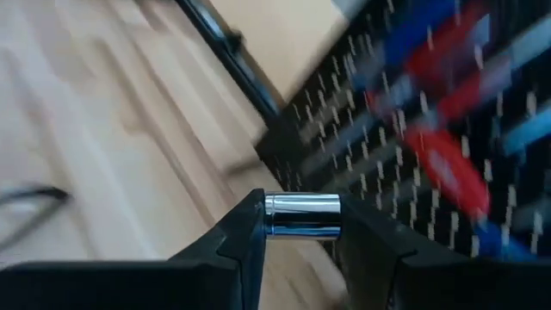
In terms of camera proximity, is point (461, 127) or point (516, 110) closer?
point (516, 110)

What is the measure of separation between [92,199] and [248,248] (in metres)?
0.298

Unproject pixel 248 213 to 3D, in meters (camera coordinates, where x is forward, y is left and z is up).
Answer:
(0.079, 0.008, -0.017)

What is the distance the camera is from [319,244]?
15.85 inches

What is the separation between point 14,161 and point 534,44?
17.69 inches

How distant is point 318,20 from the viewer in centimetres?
96.6

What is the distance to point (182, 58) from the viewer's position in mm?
498

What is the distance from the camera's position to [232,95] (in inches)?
19.84

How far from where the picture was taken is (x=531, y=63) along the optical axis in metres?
0.182

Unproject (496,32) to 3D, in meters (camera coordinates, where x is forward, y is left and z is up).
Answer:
(0.191, -0.153, 0.084)

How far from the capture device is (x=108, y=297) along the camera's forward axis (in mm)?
35

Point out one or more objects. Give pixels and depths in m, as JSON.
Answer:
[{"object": "shiny metal socket", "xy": [301, 215], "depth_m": 0.093}]

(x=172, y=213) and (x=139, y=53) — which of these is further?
(x=139, y=53)

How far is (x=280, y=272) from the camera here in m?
0.348

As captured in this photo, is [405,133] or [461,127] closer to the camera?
[461,127]

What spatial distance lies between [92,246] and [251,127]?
285 mm

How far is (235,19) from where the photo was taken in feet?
2.229

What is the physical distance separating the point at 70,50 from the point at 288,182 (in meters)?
0.361
